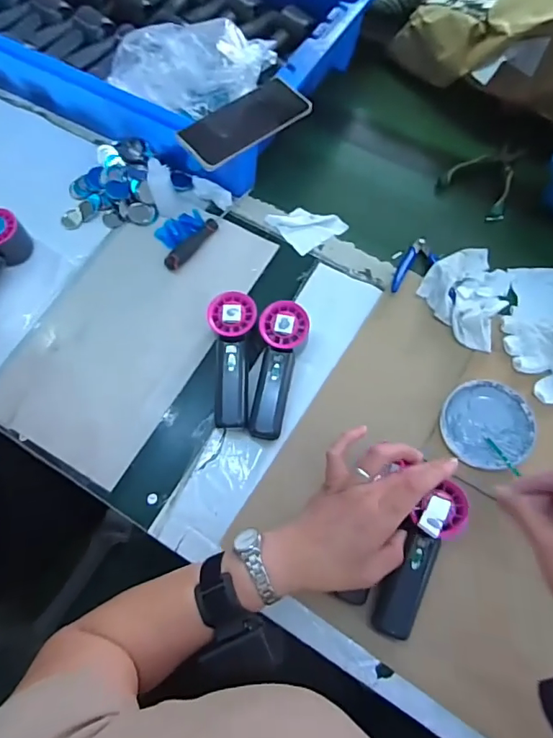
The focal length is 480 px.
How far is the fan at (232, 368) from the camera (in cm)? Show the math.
Opposite edges: (231, 291), (231, 428)
Real span across the view ≈ 16.2 cm
Span in pixels = 428 − 291 = 137 px
Distance from the camera = focal length × real span ÷ span in pixels = 480 × 16.2 ÷ 137 = 56.8 cm
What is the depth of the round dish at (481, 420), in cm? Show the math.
Opposite edges: (438, 425), (536, 425)
Real span across the view ≈ 11.1 cm
Span in pixels = 536 − 438 = 98 px
Distance from the camera = focal length × real span ÷ span in pixels = 480 × 11.1 ÷ 98 = 54.4 cm
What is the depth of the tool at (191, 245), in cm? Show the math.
Opposite edges: (166, 268), (216, 221)
Real span across the view ≈ 9.1 cm
Span in pixels = √((216 − 166)² + (268 − 221)²) = 69 px
Distance from the camera = focal length × real span ÷ span in pixels = 480 × 9.1 ÷ 69 = 63.3 cm
